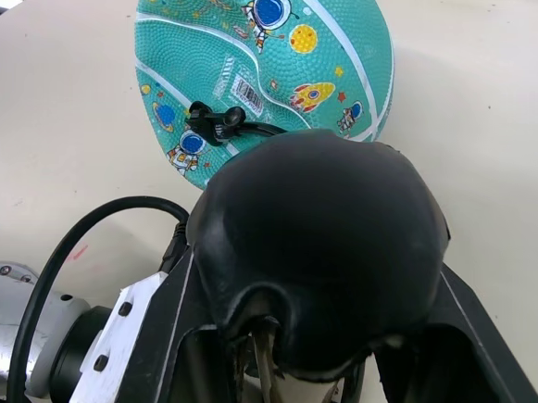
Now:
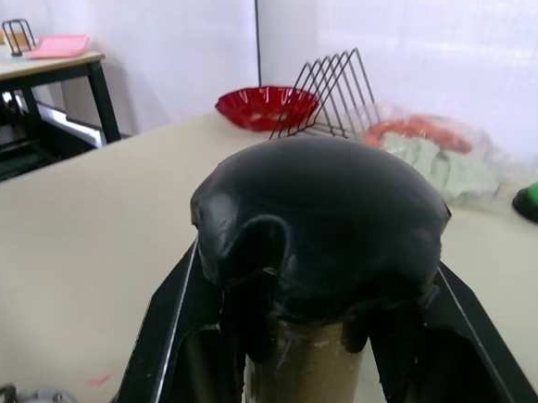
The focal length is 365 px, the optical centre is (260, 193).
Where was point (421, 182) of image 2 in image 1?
on the gripper
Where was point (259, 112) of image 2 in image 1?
out of view
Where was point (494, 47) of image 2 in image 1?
out of view
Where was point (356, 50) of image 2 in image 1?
out of view
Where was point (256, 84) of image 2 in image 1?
out of view
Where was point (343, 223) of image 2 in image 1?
on the gripper
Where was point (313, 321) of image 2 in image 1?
on the gripper
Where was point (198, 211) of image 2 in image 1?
on the gripper
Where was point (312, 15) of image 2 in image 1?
out of view
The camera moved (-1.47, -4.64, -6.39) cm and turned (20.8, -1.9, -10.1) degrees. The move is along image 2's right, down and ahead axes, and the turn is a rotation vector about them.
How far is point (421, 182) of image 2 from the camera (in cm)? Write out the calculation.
Match in image 1: it moves with the camera, so can't triangulate
Estimated depth ≈ 6.8 cm
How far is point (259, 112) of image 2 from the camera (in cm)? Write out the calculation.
Match in image 1: out of view, so can't triangulate
Estimated depth ≈ 87.3 cm
